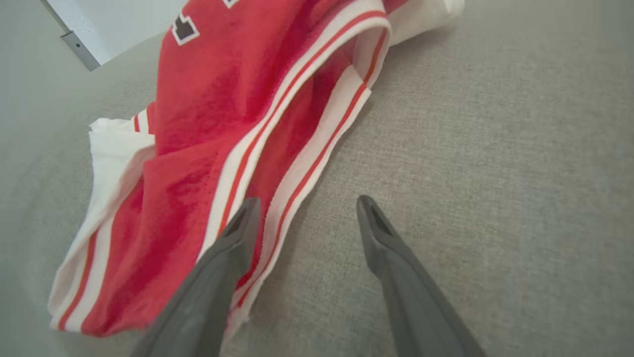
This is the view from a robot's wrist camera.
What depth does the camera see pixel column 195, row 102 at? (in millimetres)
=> Around 128 mm.
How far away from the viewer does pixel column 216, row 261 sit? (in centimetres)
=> Around 7.5 cm.
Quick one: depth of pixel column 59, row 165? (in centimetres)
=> Around 22.5 cm.
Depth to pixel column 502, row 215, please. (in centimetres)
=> Around 9.7 cm.
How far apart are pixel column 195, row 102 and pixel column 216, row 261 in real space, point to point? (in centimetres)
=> Around 9.6 cm.
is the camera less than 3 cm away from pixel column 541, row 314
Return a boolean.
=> False
